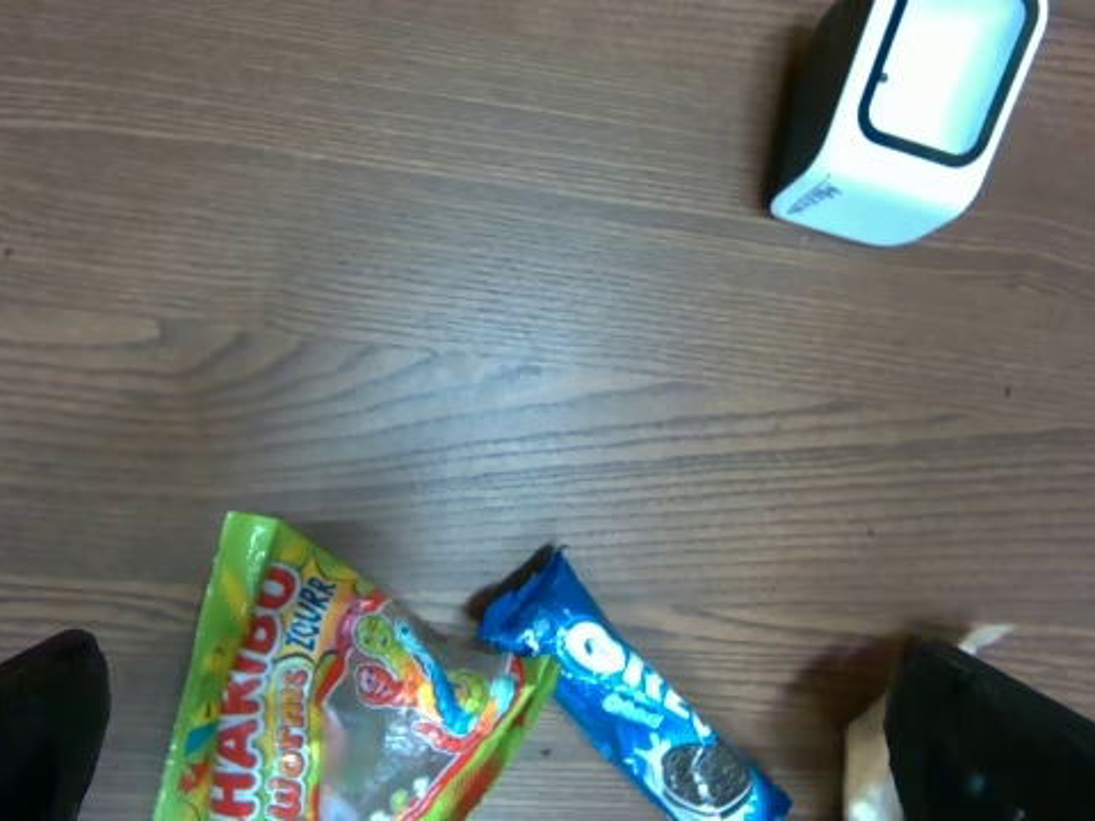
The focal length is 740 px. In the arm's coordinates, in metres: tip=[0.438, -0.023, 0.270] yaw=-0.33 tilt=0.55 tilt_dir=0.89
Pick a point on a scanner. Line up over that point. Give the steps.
Scanner: pixel (906, 115)
Where the gripper would land: (368, 515)
Offset right in the image ≈ 0.245 m
Offset up in the image ≈ 0.194 m
Image right, in the arm's axes = (cos(yaw), sin(yaw)) = (cos(-0.33), sin(-0.33)) = (0.946, -0.324)
Image up, in the arm's axes = (-sin(yaw), cos(yaw)) = (0.324, 0.946)
Move = offset right × image right + offset up × image up = 0.245 × (0.946, -0.324) + 0.194 × (0.324, 0.946) = (0.295, 0.104) m
New position = tip + move = (0.438, -0.023) + (0.295, 0.104) = (0.733, 0.081) m
Length of the move = √(0.295² + 0.104²) = 0.313 m
Lined up already (within 0.02 m)? 0.313 ≥ 0.02, so no
